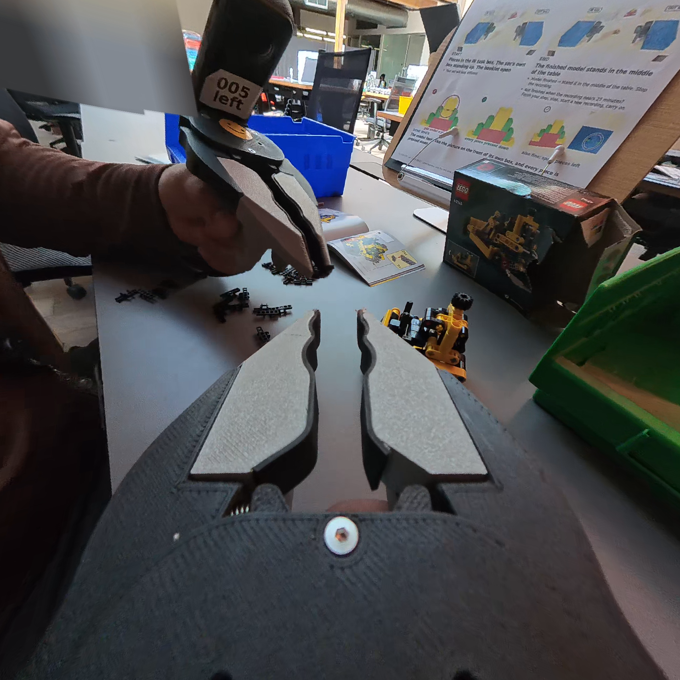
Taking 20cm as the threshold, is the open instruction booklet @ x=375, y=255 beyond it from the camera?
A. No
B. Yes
B.
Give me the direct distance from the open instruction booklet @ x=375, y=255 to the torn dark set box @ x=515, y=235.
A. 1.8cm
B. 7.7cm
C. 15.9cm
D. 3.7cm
C.
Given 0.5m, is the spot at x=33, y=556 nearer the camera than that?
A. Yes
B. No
A.
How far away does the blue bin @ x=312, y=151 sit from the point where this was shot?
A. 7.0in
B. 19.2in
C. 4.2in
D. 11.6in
B.
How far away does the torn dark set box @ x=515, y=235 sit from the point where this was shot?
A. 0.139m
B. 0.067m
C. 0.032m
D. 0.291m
D.
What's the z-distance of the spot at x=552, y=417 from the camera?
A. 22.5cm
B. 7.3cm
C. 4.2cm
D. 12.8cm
A.
